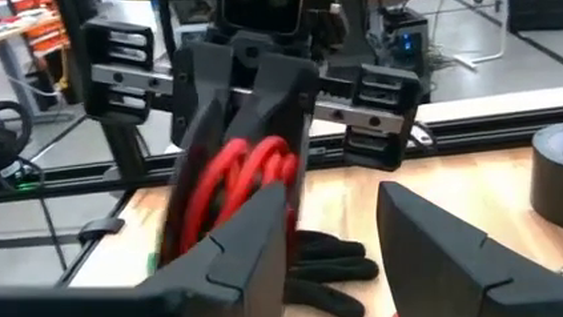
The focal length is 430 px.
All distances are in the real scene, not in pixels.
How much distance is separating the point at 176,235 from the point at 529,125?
0.632m

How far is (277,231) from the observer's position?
3.42 inches

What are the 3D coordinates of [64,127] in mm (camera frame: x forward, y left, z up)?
(3441, 1723, 253)

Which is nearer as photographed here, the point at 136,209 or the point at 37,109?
the point at 136,209

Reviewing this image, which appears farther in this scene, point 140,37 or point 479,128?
point 479,128

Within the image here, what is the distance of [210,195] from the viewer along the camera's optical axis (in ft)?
0.400

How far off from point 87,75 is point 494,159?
20.31 inches

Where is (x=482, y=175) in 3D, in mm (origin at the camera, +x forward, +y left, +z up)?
(543, -256, -21)

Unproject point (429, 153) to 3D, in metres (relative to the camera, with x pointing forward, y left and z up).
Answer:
(0.603, -0.209, 0.007)

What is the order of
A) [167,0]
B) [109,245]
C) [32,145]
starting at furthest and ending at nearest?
[32,145] > [109,245] > [167,0]

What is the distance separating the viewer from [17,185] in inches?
28.21

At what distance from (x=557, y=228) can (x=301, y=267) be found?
265 millimetres

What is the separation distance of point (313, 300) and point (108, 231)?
1.044 feet

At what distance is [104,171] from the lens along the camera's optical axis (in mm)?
725

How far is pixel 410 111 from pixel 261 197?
0.160 m

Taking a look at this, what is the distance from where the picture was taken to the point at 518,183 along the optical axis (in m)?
0.515

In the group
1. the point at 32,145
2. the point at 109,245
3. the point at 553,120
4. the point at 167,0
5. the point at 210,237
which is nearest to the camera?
the point at 210,237

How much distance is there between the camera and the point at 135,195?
665mm

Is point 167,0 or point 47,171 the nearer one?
point 167,0

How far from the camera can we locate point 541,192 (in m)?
0.447

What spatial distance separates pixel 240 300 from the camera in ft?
0.189

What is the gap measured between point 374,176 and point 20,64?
12.356ft

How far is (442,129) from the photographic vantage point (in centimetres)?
63.4
